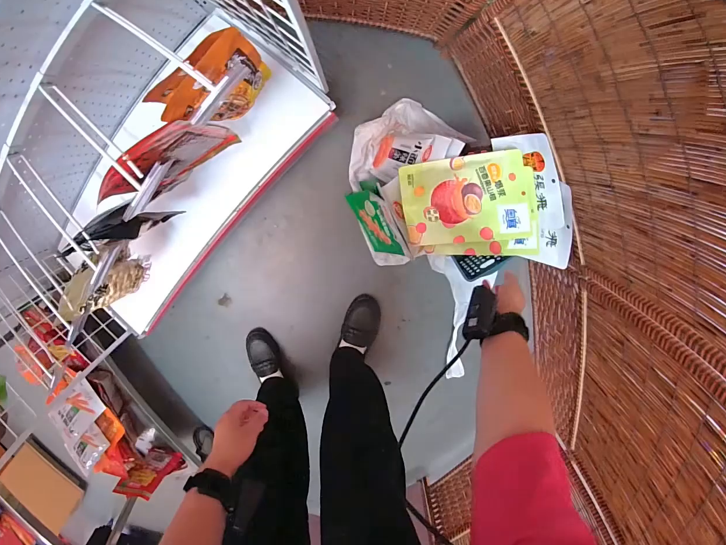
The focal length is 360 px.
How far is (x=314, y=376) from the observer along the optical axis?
96.4 cm

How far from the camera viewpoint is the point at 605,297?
20.42 inches

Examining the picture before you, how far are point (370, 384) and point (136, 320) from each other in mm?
610

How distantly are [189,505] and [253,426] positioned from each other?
0.143 metres

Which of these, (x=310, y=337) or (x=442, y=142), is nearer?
(x=442, y=142)

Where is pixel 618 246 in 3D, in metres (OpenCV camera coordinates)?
(0.385, -0.050, 0.438)

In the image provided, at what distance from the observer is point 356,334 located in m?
0.890

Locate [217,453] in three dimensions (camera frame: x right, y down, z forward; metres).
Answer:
(-0.181, 0.223, 0.377)

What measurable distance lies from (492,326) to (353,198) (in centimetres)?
49.8

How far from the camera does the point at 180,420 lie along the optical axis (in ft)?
3.354

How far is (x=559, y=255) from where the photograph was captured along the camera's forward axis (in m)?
0.607

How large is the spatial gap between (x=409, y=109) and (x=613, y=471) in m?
0.895

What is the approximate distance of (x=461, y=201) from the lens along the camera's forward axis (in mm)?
608

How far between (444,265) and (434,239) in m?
0.236

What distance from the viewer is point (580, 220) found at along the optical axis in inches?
20.73

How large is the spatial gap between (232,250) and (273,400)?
1.294 ft

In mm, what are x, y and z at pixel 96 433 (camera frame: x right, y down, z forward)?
(-708, 410, 680)

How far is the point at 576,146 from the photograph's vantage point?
0.444 metres

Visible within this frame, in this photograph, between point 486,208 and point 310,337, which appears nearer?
point 486,208

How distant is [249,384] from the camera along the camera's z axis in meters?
1.019

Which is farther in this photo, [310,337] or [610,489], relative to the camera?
[310,337]
